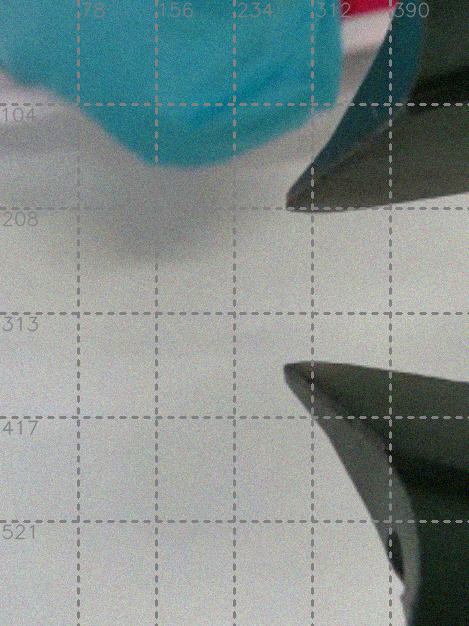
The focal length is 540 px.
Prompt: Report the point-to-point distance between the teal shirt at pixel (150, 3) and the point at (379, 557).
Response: The 3D distance between the teal shirt at pixel (150, 3) and the point at (379, 557) comes to 32.6 centimeters.

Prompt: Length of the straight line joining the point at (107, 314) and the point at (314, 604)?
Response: The 3D distance between the point at (107, 314) and the point at (314, 604) comes to 22.2 centimeters.

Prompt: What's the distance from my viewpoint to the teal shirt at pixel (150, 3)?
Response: The camera is separated from the teal shirt at pixel (150, 3) by 19.2 centimeters.

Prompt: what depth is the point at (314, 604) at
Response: The image puts the point at (314, 604) at a depth of 33.9 centimeters.

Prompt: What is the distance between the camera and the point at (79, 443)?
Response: The point at (79, 443) lies at roughly 34.2 centimeters from the camera.

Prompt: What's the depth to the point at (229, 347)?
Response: The depth of the point at (229, 347) is 33.5 centimeters.

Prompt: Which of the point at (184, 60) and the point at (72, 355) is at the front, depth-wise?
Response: Of the point at (184, 60) and the point at (72, 355), the shallower in depth is the point at (184, 60).

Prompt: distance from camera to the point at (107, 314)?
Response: The camera is separated from the point at (107, 314) by 33.8 centimeters.

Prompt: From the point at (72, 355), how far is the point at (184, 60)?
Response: The point at (184, 60) lies at a distance from the point at (72, 355) of about 20.7 centimeters.

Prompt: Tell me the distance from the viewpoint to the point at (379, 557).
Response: The depth of the point at (379, 557) is 33.5 centimeters.

